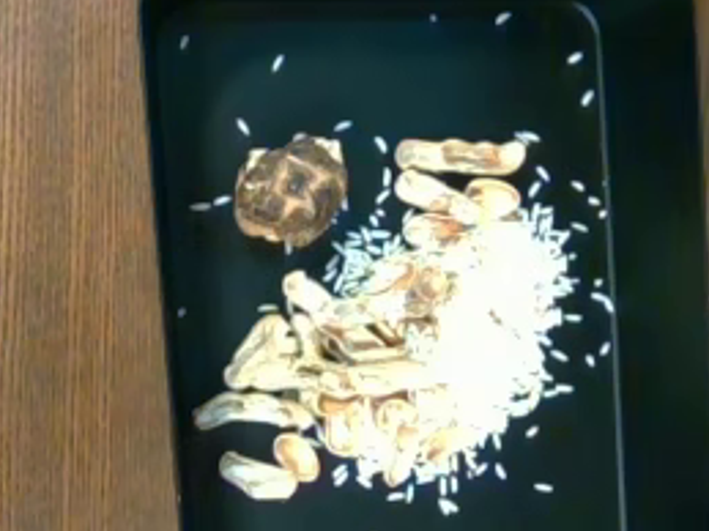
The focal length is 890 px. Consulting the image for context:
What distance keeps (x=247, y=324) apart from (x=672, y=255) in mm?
153

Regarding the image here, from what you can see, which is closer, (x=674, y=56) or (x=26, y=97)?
(x=26, y=97)

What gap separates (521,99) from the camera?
1.101ft

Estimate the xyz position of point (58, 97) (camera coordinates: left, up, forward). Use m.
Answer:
(0.097, 0.055, 0.286)

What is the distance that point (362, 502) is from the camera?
0.32 m

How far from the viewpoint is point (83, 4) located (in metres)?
0.29

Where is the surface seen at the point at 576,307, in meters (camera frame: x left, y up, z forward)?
(-0.082, -0.016, 0.342)

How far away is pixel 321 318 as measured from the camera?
0.30 metres

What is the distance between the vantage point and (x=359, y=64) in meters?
0.32

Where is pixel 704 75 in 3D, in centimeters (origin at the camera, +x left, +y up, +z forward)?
(-13.6, 7.4, 36.5)

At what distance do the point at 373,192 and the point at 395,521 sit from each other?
0.387 ft

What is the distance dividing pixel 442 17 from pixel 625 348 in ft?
0.46

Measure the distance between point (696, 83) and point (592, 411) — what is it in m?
0.12

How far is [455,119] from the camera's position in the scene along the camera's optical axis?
0.33 m

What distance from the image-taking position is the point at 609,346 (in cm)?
34.8

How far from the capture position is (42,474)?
11.12 inches

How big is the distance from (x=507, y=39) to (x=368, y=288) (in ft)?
0.35

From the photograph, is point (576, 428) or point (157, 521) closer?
point (157, 521)

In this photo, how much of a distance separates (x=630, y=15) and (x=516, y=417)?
15.1 centimetres

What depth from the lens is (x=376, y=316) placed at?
306 mm

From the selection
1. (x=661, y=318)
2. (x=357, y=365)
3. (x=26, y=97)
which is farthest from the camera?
(x=661, y=318)

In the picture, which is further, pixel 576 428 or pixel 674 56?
pixel 576 428

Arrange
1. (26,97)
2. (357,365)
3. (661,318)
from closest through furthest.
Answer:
(26,97) < (357,365) < (661,318)
